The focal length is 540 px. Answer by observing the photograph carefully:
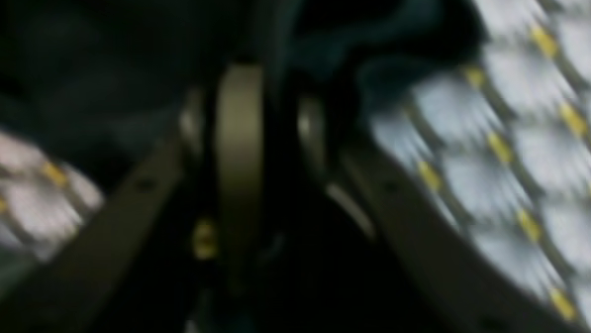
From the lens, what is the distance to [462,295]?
0.065 m

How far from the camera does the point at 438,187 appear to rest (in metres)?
0.203

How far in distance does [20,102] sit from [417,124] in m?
0.143

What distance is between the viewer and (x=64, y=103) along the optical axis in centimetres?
18.2

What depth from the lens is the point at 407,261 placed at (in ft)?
0.230

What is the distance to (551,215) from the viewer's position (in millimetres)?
202

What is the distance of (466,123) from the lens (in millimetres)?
199

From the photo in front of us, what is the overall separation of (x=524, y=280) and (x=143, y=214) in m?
0.168

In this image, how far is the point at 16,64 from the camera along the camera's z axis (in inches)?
7.22

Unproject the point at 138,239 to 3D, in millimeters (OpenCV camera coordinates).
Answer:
(-21, 10, 72)

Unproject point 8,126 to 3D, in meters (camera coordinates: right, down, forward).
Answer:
(-0.109, -0.015, 0.200)

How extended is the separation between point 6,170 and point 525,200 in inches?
7.81

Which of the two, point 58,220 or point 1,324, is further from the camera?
point 58,220

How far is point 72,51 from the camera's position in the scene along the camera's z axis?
180 mm

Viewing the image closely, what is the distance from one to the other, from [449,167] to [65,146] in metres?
0.137

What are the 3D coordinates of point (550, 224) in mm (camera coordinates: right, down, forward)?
(92, 21, 202)

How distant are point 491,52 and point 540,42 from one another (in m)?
0.017

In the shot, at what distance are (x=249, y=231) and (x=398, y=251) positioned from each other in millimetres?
32

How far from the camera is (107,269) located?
6.6 cm
